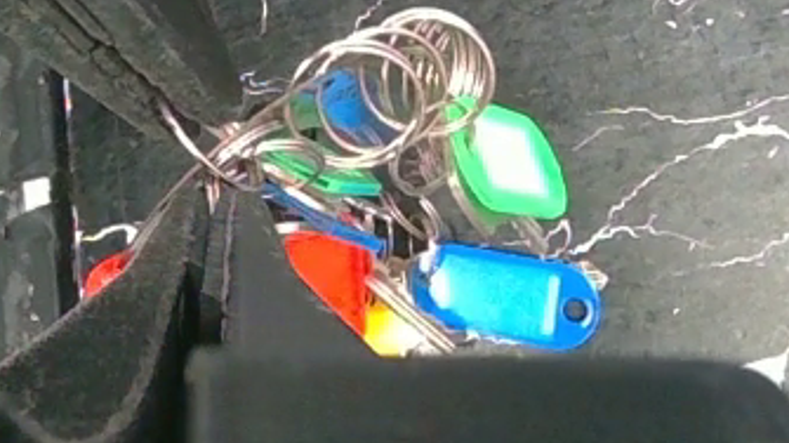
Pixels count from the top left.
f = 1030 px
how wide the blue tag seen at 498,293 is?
0.8 in
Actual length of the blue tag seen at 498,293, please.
1.9 in
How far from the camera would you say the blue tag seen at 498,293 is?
10.2 in
